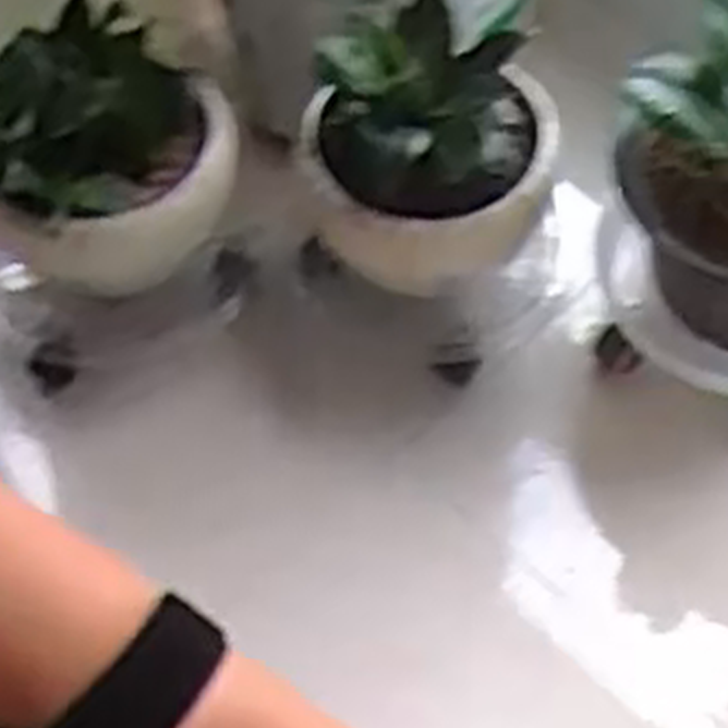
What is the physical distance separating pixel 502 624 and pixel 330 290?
377 millimetres

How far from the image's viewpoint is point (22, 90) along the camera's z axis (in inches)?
59.35

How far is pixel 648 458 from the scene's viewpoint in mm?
1612

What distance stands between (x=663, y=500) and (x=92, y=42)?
0.725 metres

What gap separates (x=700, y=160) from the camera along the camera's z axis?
1411 mm

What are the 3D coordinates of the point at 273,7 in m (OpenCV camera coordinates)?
(-0.087, -0.345, 1.585)

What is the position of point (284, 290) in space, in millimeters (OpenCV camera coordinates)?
(-81, -75, 1692)

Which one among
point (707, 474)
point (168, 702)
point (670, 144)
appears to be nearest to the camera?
point (168, 702)

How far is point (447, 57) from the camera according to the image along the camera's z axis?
146.3cm

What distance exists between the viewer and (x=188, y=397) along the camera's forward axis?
1.565 meters

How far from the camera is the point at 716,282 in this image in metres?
1.416

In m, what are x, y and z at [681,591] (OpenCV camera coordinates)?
(0.365, 0.262, 1.861)

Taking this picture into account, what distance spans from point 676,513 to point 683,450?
12.7 centimetres

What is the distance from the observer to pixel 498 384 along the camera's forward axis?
162.9cm

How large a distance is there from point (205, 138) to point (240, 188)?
11.6 centimetres

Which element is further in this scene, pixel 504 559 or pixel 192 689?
pixel 504 559

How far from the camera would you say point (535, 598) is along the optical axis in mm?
1537

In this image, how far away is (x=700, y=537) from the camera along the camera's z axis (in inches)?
68.14

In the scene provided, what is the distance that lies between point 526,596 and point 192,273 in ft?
1.633

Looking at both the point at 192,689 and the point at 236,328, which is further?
the point at 236,328

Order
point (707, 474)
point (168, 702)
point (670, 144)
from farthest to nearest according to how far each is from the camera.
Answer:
point (707, 474) → point (670, 144) → point (168, 702)

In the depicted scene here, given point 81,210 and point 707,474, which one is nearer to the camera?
point 81,210

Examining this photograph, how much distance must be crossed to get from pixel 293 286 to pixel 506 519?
1.133ft
